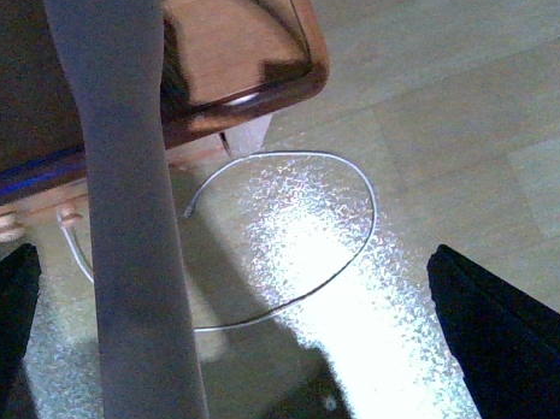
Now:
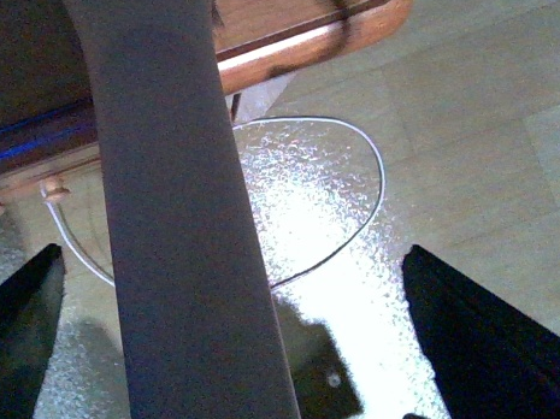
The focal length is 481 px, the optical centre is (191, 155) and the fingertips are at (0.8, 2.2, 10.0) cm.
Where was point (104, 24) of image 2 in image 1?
[90, 98]
